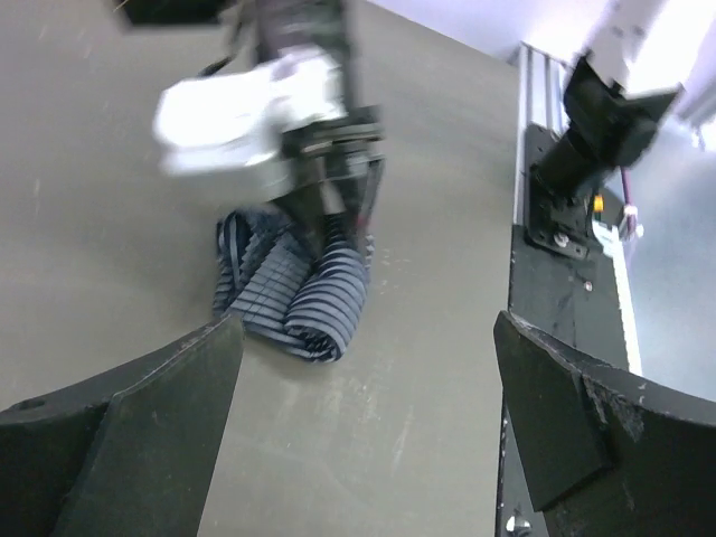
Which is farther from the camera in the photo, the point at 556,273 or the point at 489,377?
the point at 556,273

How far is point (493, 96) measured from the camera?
0.57 m

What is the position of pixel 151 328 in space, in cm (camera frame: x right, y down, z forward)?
(-13.7, 3.8, 28.1)

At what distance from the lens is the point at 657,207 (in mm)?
534

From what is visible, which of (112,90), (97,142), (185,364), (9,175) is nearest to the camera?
(185,364)

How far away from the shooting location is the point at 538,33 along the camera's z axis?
65.8 cm

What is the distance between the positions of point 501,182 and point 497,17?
339 mm

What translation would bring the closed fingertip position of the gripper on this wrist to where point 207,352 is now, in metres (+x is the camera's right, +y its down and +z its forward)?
(-0.044, 0.004, -0.030)

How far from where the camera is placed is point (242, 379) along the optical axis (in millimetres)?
281

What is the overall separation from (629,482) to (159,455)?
9.0 centimetres

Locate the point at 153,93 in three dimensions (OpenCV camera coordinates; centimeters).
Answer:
(-19.2, -16.1, 39.5)

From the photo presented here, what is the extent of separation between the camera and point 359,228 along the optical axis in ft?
0.94

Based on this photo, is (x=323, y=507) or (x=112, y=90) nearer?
(x=323, y=507)

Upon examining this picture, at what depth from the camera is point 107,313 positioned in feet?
0.91

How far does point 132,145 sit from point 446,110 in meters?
0.34

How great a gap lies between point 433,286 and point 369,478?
16.1 cm

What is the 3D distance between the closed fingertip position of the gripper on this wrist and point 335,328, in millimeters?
133

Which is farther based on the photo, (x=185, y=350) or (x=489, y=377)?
(x=489, y=377)

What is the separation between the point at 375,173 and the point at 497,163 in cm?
24.7

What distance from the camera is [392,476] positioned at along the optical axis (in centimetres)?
27.6

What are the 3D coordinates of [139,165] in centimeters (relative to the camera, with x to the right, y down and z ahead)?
(-18.0, -8.4, 34.8)

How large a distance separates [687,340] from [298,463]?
38.5 cm

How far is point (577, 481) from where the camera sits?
90 millimetres

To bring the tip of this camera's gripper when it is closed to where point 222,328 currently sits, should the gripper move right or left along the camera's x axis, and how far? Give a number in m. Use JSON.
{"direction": "left", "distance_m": 0.043}

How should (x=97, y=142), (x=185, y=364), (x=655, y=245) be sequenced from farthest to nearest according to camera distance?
(x=655, y=245), (x=97, y=142), (x=185, y=364)

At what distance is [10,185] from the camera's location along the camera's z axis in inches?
12.03

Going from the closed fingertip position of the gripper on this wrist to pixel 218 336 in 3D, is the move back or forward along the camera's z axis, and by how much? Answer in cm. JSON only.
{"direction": "back", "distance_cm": 2.1}
